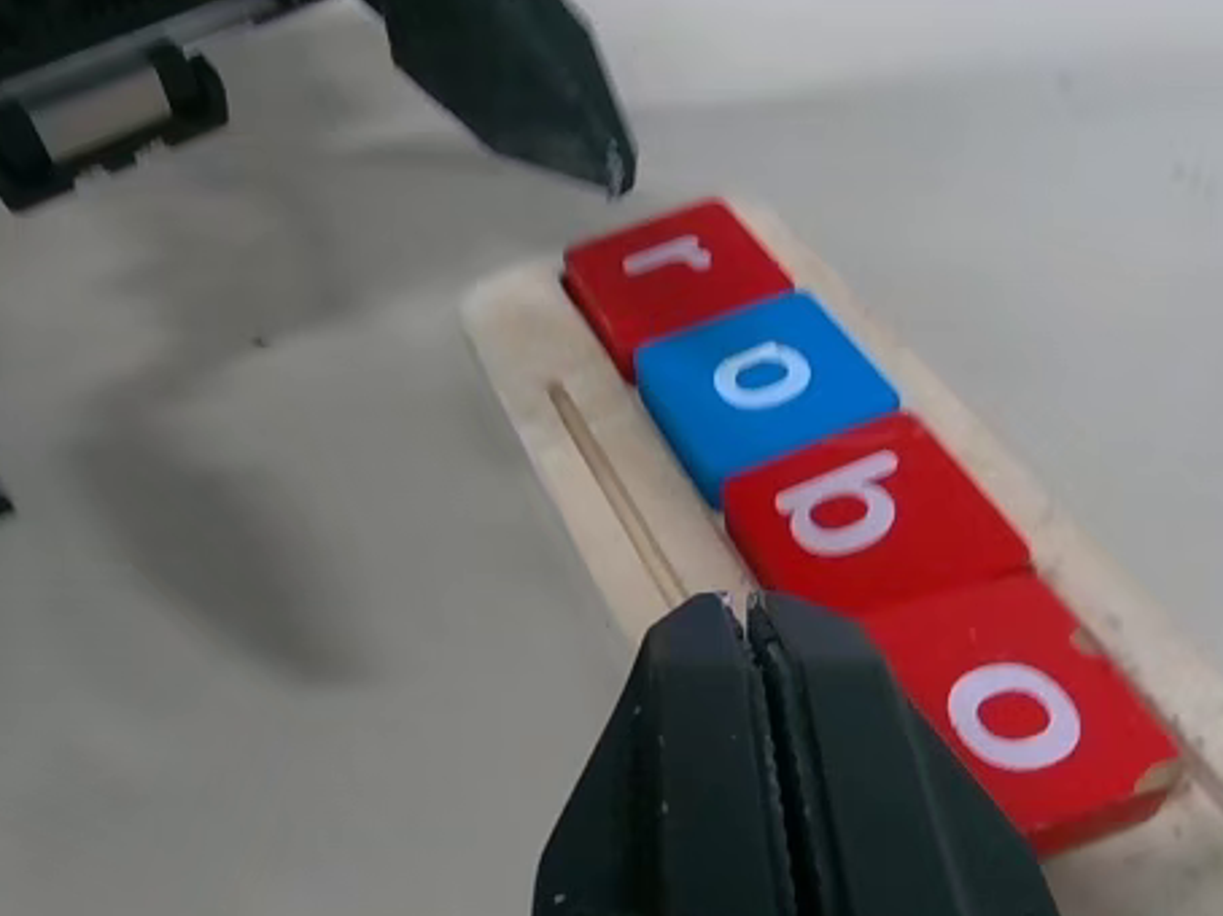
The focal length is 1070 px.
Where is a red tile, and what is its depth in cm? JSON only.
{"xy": [653, 278], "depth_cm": 17.9}
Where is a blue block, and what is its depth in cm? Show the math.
Position in the image: (761, 383)
Edges: (664, 434), (844, 337)
Apparent span = sqrt((844 - 664)^2 + (434 - 337)^2) = 204 px
Physical span: about 3.2 cm
Depth = focal length * physical span / apparent span = 1070 * 3.2 / 204 = 16.8 cm
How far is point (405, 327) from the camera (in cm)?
19.4
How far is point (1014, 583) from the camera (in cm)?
12.9
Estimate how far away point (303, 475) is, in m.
0.172
